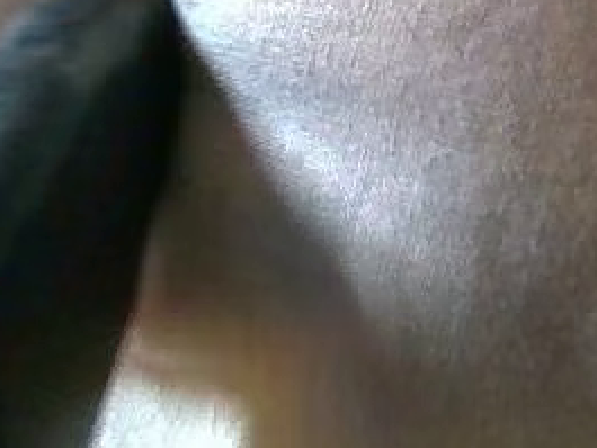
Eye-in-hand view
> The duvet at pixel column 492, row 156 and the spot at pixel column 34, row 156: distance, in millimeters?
The distance is about 34 mm.
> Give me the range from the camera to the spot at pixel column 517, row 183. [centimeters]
Close to 7.2 cm.
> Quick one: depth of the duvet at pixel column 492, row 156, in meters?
The camera is 0.072 m from the duvet at pixel column 492, row 156.
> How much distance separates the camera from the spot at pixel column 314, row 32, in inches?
The depth is 3.0 in.
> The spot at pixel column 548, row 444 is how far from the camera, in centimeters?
I'd estimate 8.1 cm.
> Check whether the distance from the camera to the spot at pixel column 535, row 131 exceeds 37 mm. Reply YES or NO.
YES
